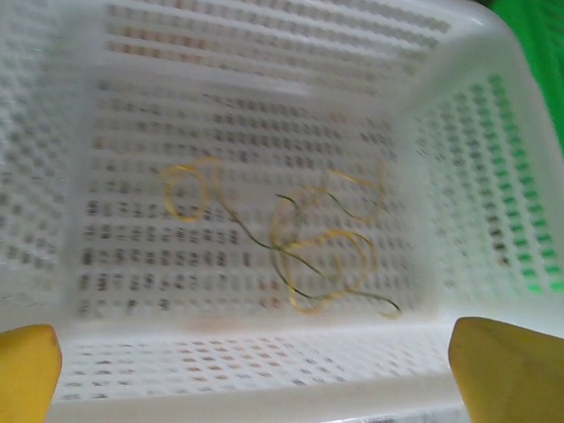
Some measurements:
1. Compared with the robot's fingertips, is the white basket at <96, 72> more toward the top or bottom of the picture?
top
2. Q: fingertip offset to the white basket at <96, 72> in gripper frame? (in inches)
4.4 inches left, 1.2 inches up and 8.9 inches forward
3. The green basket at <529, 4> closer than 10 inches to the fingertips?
no
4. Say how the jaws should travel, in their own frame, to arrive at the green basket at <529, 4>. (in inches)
9.7 inches right, 3.0 inches up and 12.3 inches forward
